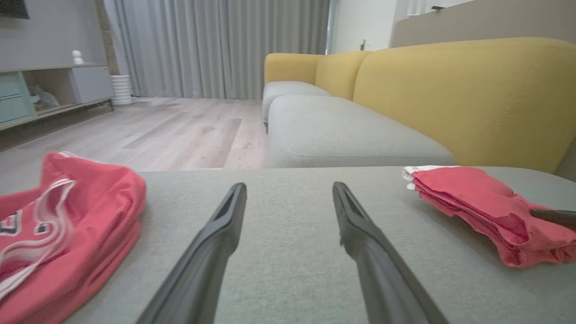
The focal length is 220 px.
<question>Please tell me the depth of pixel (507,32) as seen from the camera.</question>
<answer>829 millimetres</answer>
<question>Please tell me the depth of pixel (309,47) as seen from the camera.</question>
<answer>3327 millimetres</answer>
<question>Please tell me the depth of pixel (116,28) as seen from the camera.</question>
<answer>2899 millimetres</answer>
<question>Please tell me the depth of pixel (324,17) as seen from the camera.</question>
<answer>3184 millimetres</answer>
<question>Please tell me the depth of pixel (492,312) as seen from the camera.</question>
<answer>174 millimetres</answer>
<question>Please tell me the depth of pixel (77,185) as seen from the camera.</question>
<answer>251 millimetres</answer>
